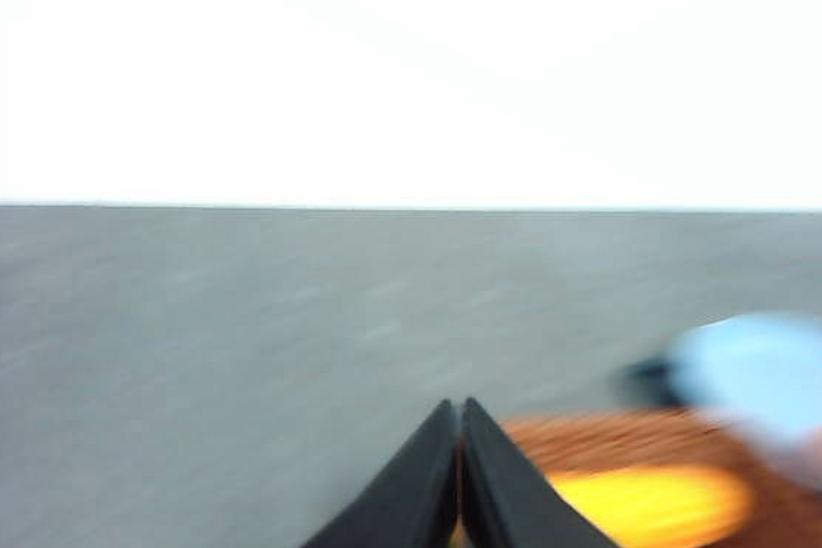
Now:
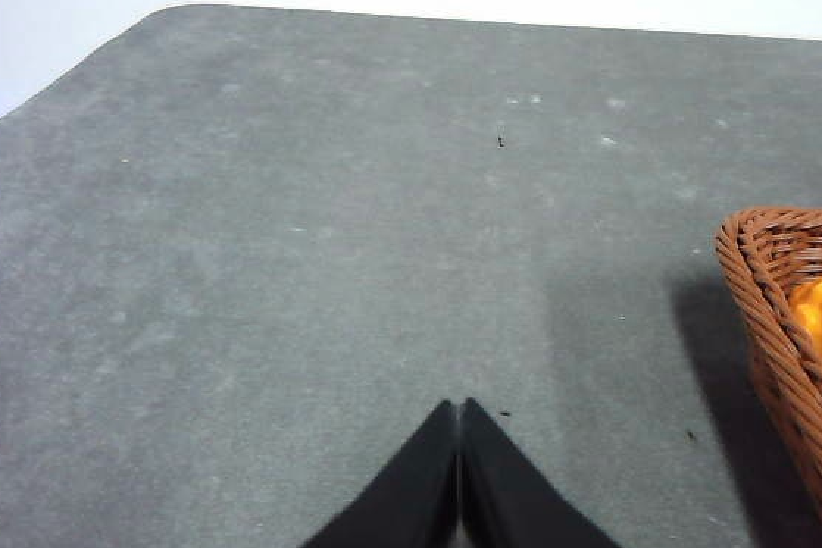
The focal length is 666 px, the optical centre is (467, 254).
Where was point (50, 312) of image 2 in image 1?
out of view
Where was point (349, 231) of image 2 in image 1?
[117, 471]
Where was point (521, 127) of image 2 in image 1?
[294, 324]
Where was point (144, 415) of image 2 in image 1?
out of view
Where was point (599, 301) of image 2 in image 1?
hidden
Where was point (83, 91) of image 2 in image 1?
out of view
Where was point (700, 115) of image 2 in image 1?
[452, 294]
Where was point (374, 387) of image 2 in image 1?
out of view
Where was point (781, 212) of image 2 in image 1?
hidden
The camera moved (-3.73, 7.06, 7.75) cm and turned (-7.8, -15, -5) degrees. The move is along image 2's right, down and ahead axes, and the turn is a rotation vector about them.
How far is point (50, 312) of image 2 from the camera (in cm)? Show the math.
In image 1: out of view, so can't triangulate
Depth ≈ 31.1 cm
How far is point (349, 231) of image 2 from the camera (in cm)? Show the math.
In image 1: (117, 471)
Lens distortion: small
Corrected for the turn = (117, 471) rotated by (7.8, 15, 5) degrees = (312, 339)
Parallax in y = 339 − 231 = 108 px
Pixels from centre = 339 − 254 = 85 px
Depth = (focal length × move down − pixels from centre × move ahead) ÷ parallax = (666 × 7.06 − 85 × 7.75) ÷ 108 = (4701.96 − 658.75) ÷ 108 = 4043.21 ÷ 108 = 37.4 cm
